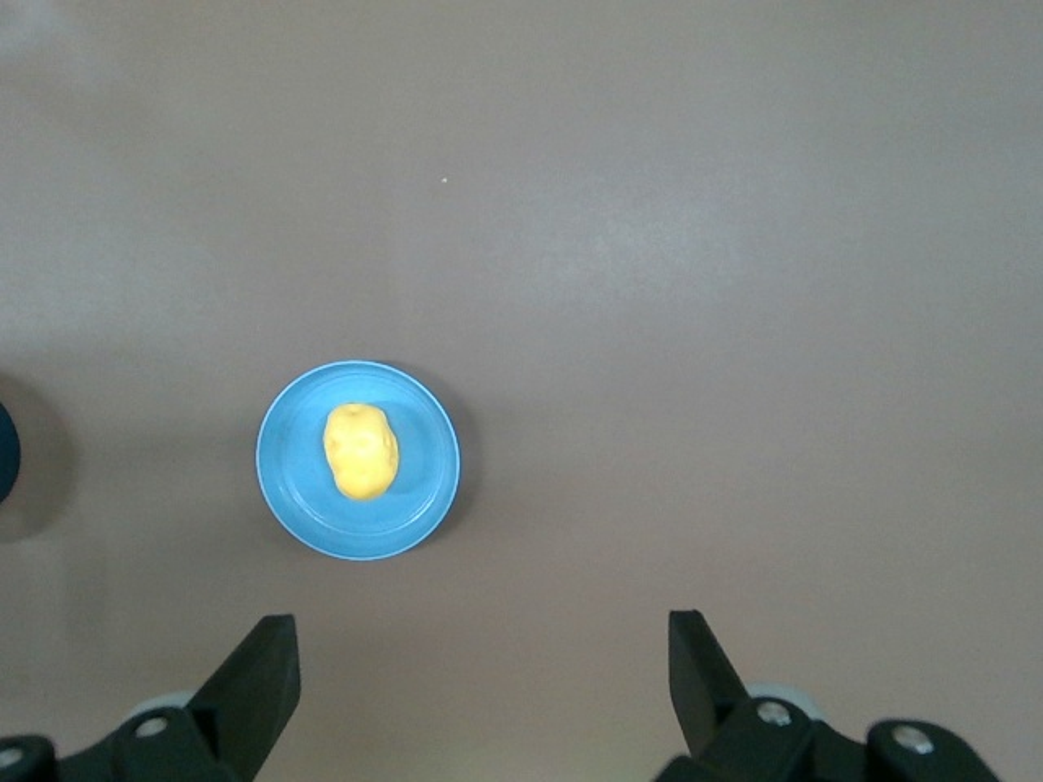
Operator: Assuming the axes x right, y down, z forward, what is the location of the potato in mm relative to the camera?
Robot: (-152, 56, 582)
